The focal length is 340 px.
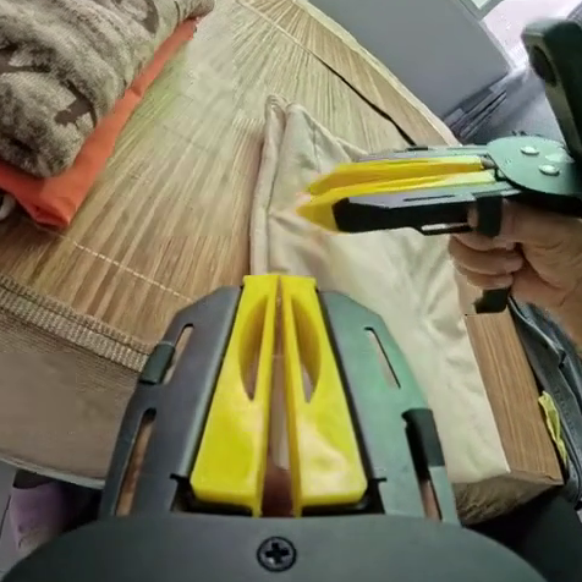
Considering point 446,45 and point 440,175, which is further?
point 446,45

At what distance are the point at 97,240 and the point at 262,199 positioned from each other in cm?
14.5

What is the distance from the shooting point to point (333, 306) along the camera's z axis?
107mm

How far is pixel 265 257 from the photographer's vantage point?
249 mm

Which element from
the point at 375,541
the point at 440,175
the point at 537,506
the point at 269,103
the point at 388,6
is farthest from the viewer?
the point at 388,6

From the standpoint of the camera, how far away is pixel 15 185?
0.454 feet

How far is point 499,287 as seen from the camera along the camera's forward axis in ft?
0.68

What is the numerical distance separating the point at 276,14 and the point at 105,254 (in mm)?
987

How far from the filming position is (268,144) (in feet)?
1.08

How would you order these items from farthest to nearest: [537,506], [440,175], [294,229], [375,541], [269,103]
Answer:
[537,506] → [269,103] → [294,229] → [440,175] → [375,541]

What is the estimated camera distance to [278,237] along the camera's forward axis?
26.4 centimetres

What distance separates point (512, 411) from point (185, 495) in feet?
1.97

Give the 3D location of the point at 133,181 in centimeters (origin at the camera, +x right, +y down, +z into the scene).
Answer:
(-11.0, -7.7, 22.0)

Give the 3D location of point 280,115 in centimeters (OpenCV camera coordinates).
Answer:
(-1.0, -19.9, 36.3)

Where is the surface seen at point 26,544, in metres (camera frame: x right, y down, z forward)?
(-0.466, 0.459, 0.400)

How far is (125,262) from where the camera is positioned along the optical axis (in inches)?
7.39

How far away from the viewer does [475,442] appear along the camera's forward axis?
320mm

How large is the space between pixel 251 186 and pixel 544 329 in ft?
2.57

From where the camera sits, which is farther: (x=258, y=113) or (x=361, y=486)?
(x=258, y=113)

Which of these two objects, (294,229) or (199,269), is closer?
(199,269)

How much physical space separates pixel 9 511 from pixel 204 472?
73.7cm

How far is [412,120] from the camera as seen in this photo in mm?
1123

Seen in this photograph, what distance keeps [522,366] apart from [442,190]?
2.235 feet
